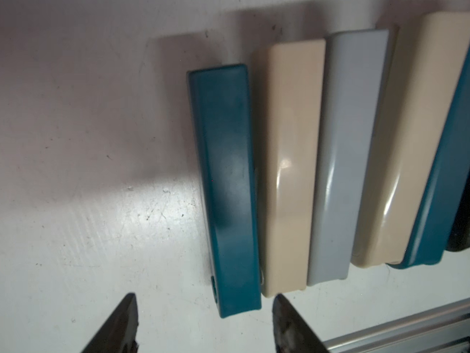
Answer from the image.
Hey, is the slim beige bar-shaped case at (433, 41) within 4 inches of your fingertips right now? -> no
